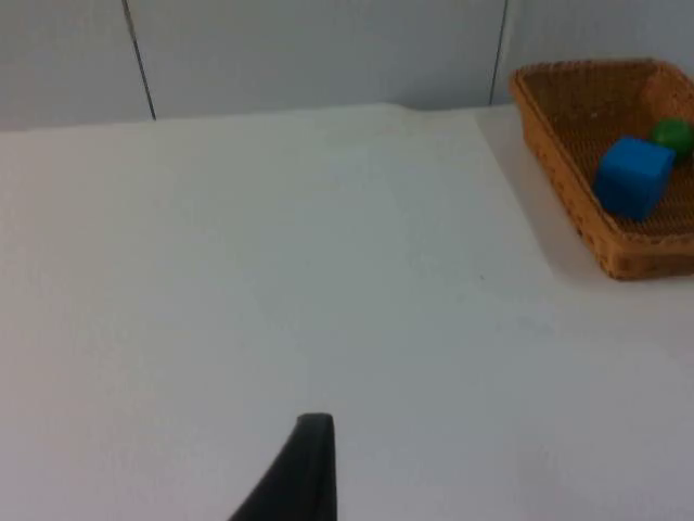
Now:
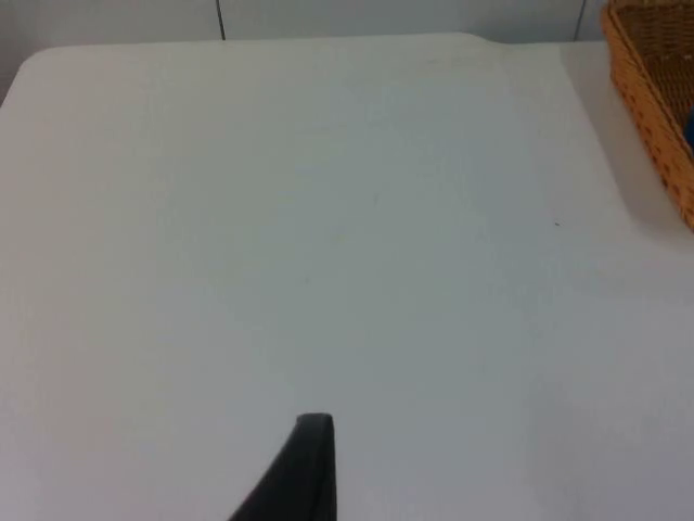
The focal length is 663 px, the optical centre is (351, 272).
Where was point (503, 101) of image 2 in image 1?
[426, 164]
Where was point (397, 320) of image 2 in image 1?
[335, 383]
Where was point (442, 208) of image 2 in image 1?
[375, 270]
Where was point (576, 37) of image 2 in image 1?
[490, 101]
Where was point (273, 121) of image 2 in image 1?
[206, 194]
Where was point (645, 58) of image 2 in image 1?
[554, 118]
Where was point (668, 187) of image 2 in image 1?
[583, 236]
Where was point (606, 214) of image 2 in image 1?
[528, 266]
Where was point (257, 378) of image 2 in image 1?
[197, 453]
